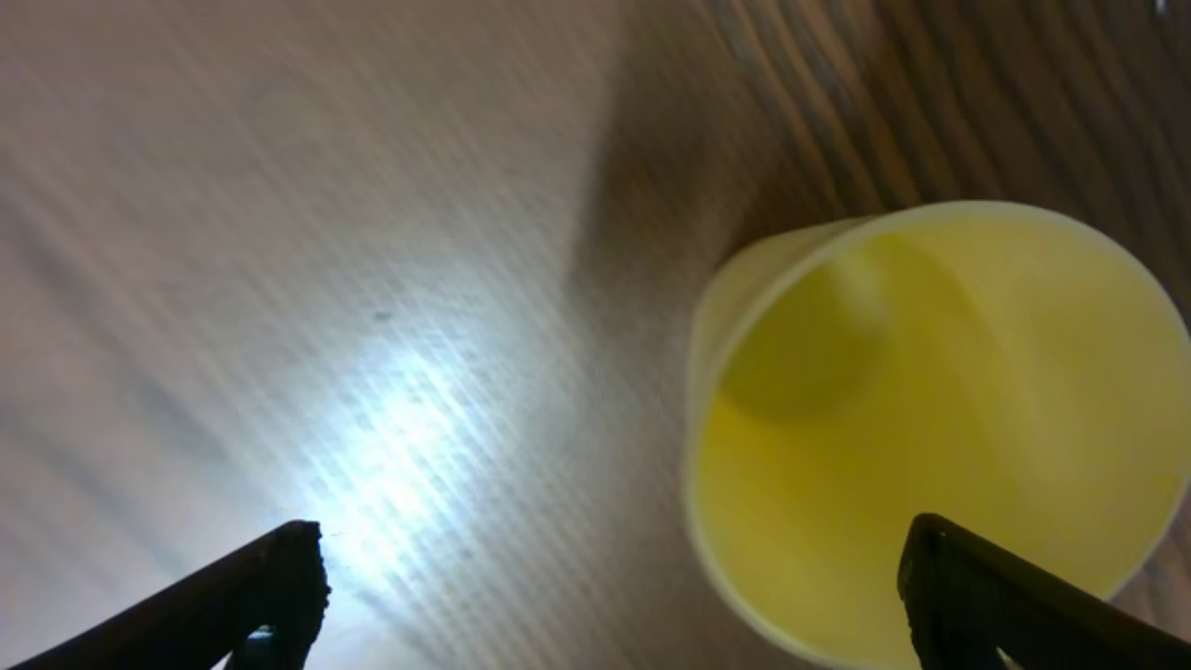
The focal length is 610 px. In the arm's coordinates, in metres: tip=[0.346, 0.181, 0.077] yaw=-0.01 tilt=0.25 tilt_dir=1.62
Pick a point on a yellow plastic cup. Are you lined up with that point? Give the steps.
Yellow plastic cup: pixel (845, 421)
Going straight down, the gripper lands at: (600, 387)
Error right in the picture ≈ 0.071 m
Error up in the picture ≈ -0.006 m
Picture right, in the arm's axes = (cos(yaw), sin(yaw)) = (cos(-0.01), sin(-0.01)) = (1.000, -0.010)
Picture up, in the arm's axes = (-sin(yaw), cos(yaw)) = (0.010, 1.000)
Move = error right * picture right + error up * picture up = 0.071 * (1.000, -0.010) + (-0.006) * (0.010, 1.000) = (0.071, -0.007) m
Target = tip + move = (0.346, 0.181) + (0.071, -0.007) = (0.417, 0.174) m
Length of the move = sqrt(0.071^2 + (-0.007)^2) = 0.071 m
Lined up (within 0.02 m)? 0.071 >= 0.02, so no
